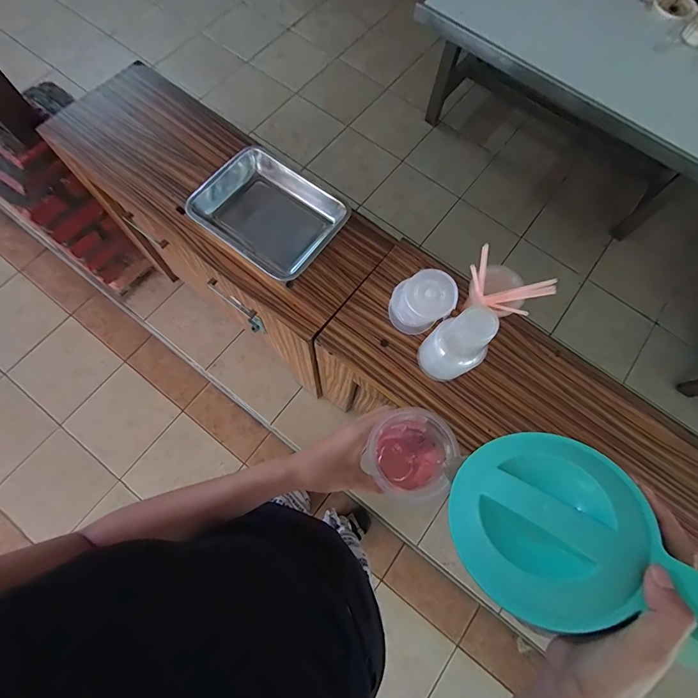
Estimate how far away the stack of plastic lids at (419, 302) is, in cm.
70.3
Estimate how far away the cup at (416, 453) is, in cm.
39.9
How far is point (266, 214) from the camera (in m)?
0.739
